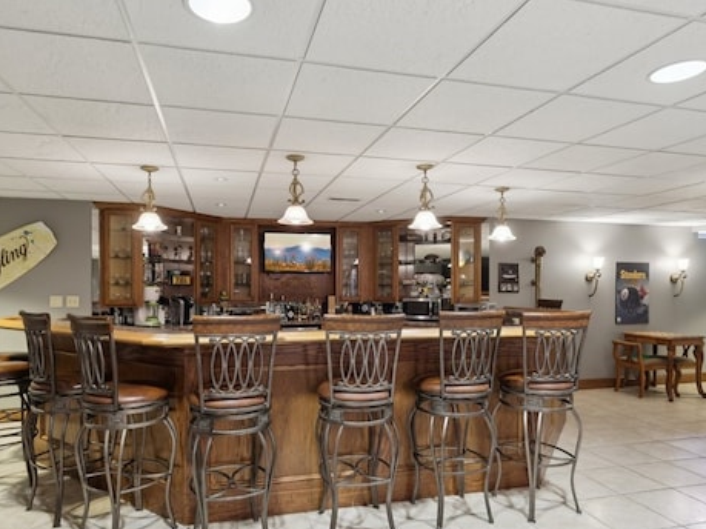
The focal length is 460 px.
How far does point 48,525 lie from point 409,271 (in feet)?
17.6

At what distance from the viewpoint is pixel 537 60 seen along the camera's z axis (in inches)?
85.3

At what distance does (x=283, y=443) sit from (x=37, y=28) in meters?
2.55

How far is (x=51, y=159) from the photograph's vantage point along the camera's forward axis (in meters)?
3.67

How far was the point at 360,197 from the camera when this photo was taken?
17.4 feet

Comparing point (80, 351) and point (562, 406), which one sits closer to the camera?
point (80, 351)

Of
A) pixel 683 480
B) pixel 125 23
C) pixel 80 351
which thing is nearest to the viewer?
pixel 125 23

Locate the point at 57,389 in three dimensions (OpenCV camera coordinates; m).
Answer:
(-1.93, 0.82, 2.91)

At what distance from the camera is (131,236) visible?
565 cm

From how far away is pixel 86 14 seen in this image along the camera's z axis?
1.77 meters

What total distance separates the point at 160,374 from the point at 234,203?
314cm

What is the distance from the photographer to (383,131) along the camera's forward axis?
3092mm

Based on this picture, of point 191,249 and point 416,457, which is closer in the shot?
point 416,457

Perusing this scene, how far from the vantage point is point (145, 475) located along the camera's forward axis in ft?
8.80

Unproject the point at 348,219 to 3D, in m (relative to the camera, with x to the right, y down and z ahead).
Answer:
(-0.08, -0.67, 7.02)

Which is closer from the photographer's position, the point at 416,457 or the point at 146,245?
the point at 416,457

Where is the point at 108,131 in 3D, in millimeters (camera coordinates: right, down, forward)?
(-1621, -874, 3055)

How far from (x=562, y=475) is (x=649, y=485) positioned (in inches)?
25.0

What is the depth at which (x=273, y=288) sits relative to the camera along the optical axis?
23.7 feet

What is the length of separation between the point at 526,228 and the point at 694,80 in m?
4.80

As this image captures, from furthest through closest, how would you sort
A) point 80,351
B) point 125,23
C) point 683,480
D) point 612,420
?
point 612,420
point 683,480
point 80,351
point 125,23

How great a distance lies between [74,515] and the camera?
9.43 feet

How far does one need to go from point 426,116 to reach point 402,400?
1902 millimetres
